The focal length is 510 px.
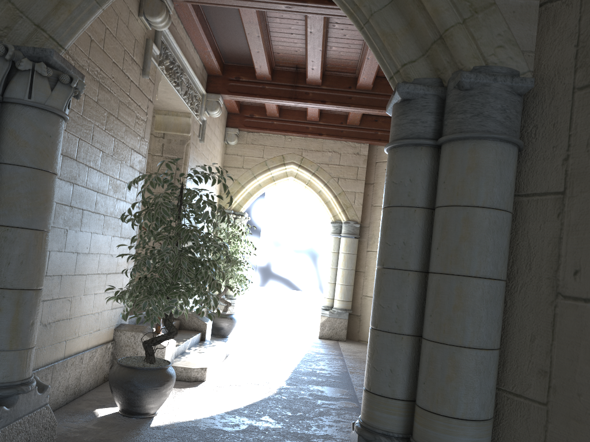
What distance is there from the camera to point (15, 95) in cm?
190

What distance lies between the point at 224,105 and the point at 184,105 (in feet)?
6.81

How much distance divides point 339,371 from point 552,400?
12.2ft

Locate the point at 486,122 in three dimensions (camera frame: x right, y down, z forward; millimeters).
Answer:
(635, -407, 1696)

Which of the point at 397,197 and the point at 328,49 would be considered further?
the point at 328,49

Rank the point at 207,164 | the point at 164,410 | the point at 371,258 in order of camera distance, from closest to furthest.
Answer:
the point at 164,410 → the point at 207,164 → the point at 371,258

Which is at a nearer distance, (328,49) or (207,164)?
(328,49)

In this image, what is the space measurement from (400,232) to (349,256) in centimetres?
563

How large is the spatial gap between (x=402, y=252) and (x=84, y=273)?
228 centimetres

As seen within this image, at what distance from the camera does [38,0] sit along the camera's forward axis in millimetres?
1941

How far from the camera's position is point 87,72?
120 inches

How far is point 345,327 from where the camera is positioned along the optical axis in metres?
7.44

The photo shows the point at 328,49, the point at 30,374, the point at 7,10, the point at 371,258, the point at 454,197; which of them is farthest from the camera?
the point at 371,258

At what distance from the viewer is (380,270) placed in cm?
192

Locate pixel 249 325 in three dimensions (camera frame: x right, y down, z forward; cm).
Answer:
(-72, 128, 808)

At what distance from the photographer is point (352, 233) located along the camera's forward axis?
7.50 meters

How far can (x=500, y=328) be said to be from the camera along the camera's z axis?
5.66 ft

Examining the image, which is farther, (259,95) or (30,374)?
(259,95)

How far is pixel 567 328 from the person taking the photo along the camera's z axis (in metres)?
1.58

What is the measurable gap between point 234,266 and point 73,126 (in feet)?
11.9

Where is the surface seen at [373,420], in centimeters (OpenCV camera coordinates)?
(29, 64, 186)

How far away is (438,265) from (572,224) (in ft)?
1.41

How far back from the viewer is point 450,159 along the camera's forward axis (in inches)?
69.0
